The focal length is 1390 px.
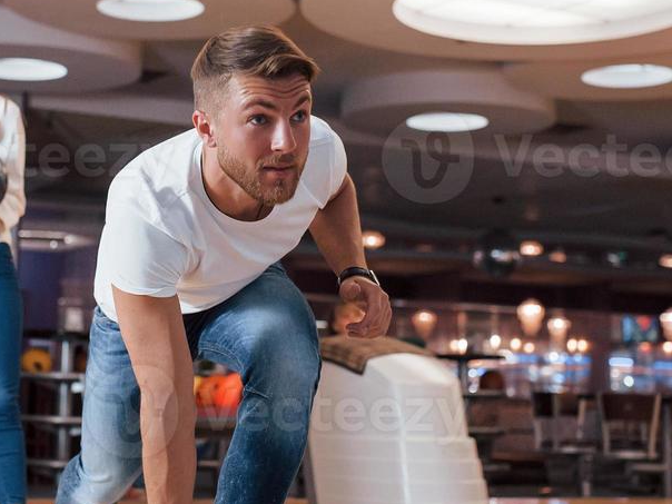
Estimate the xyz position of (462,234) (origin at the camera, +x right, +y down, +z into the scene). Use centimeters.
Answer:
(165, -24, 1860)

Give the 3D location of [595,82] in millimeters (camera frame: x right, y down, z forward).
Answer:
(1862, -1222, 10218)

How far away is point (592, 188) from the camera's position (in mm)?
14910

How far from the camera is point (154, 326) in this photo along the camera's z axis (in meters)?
1.87

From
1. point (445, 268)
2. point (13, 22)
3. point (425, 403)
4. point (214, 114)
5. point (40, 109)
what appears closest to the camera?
point (214, 114)

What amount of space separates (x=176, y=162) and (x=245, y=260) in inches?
8.1

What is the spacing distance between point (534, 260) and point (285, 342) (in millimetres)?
17225

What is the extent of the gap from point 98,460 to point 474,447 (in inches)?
114

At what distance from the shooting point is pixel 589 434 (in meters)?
15.7

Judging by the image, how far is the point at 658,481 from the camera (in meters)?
14.0

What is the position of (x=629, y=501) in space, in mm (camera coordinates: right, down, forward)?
(1702, 1453, 8425)

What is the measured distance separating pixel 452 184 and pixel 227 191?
12670mm

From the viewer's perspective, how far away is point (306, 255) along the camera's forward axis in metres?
18.8

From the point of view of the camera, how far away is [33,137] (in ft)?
37.1

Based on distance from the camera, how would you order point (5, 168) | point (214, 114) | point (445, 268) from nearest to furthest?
point (214, 114) → point (5, 168) → point (445, 268)

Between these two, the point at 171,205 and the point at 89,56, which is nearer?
the point at 171,205

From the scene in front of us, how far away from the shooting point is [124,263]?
6.09ft

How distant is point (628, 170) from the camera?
13.7 m

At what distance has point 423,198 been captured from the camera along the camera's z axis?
15.7m

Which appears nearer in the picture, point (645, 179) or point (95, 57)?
point (95, 57)

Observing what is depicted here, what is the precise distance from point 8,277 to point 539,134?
9894 mm

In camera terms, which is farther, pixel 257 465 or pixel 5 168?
pixel 5 168

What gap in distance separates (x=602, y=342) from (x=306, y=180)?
2015cm
